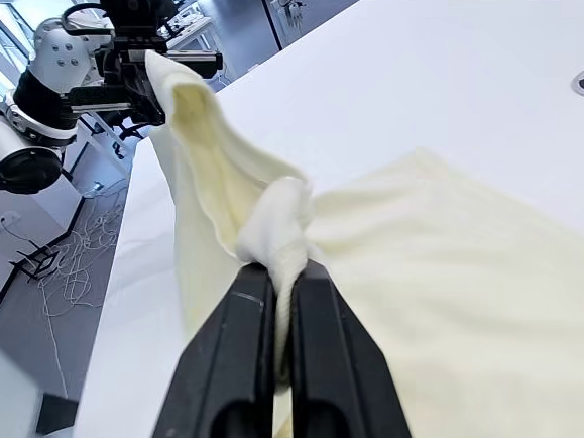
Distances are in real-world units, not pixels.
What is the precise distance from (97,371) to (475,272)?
34.7cm

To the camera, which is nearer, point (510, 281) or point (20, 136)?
point (510, 281)

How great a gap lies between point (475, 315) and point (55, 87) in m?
0.437

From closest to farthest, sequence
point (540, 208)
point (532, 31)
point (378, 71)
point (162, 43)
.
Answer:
point (540, 208) → point (162, 43) → point (532, 31) → point (378, 71)

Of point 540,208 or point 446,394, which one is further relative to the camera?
point 540,208

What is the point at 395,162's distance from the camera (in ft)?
1.036

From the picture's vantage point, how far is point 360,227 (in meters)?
0.273

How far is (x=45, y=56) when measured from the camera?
1.035 feet

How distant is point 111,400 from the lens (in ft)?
0.844

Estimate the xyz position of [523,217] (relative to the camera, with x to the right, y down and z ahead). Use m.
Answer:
(0.161, -0.001, 0.217)

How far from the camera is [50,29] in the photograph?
0.311 m

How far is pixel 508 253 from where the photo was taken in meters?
0.203

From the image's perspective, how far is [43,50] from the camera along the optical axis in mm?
313

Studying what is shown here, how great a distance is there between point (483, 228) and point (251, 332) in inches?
8.66

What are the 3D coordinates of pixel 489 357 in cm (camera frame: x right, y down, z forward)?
(10.9, 7.7, 16.6)

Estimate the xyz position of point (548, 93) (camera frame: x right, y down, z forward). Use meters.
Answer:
(0.232, -0.113, 0.291)

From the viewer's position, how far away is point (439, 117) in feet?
1.105

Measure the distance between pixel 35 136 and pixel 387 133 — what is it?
0.398 meters

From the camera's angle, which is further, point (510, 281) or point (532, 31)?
point (532, 31)

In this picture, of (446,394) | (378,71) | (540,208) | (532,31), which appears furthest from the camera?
(378,71)

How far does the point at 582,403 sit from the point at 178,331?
28.5cm

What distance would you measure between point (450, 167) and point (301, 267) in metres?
0.252

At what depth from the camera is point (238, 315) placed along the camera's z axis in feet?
0.208
